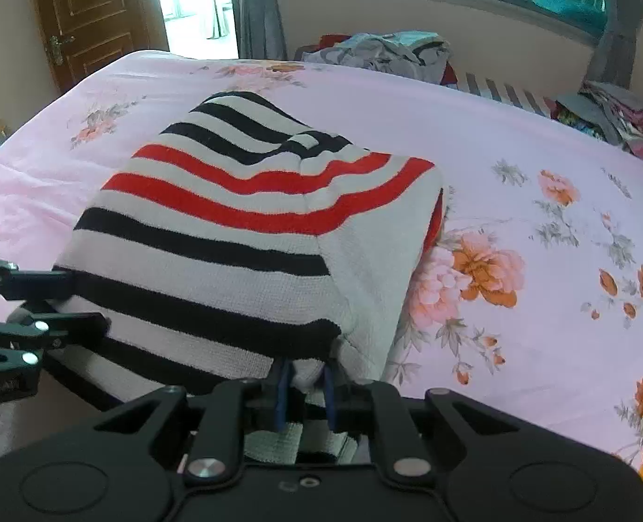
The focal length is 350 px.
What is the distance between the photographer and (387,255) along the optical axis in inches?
7.50

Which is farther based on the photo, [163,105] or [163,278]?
[163,105]

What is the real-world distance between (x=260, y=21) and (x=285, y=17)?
0.149 m

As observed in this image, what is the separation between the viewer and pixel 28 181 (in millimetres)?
317

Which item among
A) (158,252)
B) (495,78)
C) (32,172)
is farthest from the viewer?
(495,78)

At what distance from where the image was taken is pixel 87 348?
15.9 cm

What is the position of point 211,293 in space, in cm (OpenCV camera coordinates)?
(-5.5, 1.6, 16.7)

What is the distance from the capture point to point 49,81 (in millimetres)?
1340

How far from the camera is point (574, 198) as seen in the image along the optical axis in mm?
291

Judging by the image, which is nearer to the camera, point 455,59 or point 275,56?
point 455,59

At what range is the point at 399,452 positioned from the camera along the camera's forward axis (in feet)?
0.194

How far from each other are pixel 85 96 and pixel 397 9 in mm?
1554

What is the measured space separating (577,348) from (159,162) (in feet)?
1.035

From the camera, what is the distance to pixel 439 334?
0.622 feet

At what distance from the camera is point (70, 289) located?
6.96 inches

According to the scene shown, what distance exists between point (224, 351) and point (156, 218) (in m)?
0.100

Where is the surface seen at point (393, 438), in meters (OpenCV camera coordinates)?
(0.015, 0.037, 0.064)

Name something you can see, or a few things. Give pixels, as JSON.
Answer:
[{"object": "wooden door", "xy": [84, 20]}]
